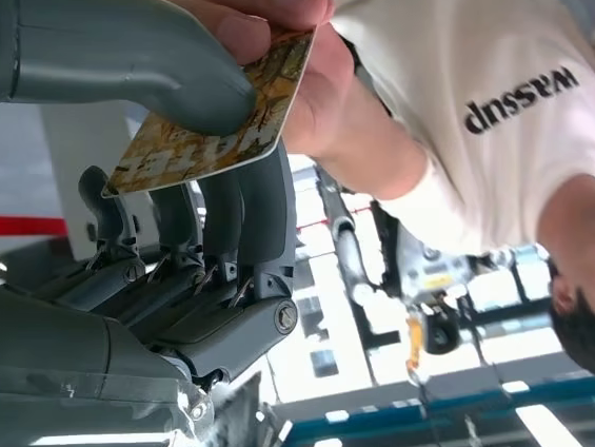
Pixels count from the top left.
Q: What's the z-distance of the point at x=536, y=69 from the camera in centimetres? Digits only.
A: 62.2
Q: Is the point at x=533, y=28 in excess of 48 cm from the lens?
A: yes
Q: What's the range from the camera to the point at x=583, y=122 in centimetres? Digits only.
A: 61.3
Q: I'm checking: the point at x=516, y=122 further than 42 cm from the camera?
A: yes
